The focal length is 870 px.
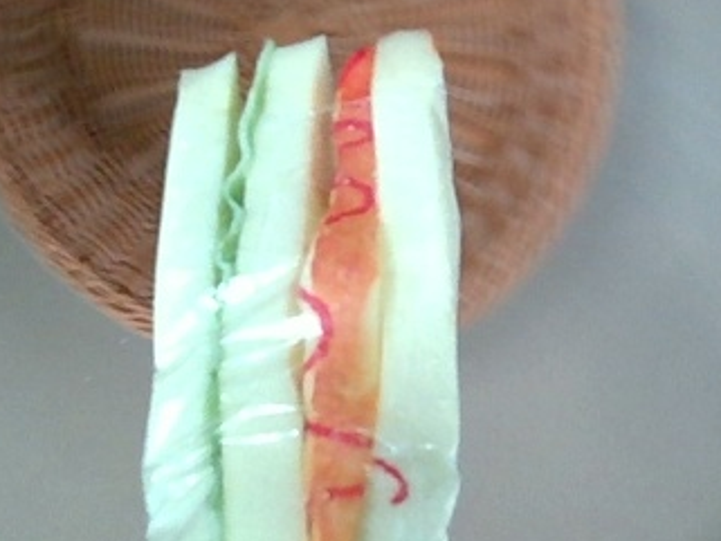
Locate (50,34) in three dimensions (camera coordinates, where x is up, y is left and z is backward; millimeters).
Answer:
(113, 147, -418)

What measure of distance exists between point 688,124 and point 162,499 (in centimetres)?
34.5

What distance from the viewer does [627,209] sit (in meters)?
0.41

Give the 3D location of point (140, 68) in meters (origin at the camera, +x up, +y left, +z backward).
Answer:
(0.099, 0.107, -0.427)

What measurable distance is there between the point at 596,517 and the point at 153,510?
39.4 cm

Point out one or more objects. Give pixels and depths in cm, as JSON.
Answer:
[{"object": "sandwich", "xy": [302, 373], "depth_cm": 11.9}]

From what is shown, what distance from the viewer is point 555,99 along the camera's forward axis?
0.38 m

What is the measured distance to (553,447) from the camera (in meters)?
0.46

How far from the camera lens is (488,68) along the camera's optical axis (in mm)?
396

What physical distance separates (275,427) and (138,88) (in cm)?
34.5

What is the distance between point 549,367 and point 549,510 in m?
0.08

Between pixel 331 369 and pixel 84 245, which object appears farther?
pixel 84 245

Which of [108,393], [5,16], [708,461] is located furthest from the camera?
[108,393]

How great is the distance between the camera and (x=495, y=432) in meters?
0.46

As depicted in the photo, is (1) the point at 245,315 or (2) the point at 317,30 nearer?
(1) the point at 245,315

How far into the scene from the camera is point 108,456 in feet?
1.68

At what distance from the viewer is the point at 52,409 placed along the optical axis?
511 millimetres

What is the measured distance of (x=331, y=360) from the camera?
119mm
